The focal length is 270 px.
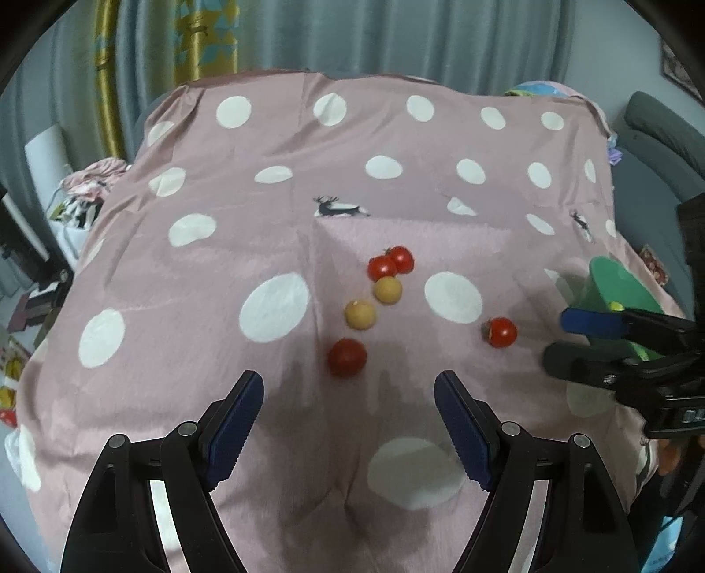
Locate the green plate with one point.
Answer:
[617, 287]

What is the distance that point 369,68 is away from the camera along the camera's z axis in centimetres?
67.8

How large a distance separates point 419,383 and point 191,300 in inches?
8.77

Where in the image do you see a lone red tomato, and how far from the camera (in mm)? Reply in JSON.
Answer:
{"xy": [500, 332], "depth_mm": 222}

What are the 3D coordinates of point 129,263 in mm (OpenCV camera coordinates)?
(-276, -46, 254)

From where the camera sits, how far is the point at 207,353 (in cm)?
19.8

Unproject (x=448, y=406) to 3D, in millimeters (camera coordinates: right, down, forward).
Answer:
(39, 42, 96)

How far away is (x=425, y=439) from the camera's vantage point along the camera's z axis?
17.5cm

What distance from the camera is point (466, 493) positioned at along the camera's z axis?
0.404 ft

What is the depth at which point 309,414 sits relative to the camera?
0.16 m

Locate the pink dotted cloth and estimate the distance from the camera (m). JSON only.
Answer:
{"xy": [273, 185], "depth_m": 0.403}

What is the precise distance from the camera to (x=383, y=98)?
1.463 ft

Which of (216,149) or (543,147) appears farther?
(543,147)

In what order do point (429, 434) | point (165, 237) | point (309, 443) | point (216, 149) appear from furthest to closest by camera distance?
1. point (216, 149)
2. point (165, 237)
3. point (429, 434)
4. point (309, 443)

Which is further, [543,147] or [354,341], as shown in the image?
[543,147]

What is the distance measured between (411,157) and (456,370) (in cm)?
43.3

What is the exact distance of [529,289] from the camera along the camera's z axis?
0.27 m

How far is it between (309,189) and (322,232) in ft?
0.52

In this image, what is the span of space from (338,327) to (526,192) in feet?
1.81

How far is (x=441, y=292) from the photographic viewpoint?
277 millimetres
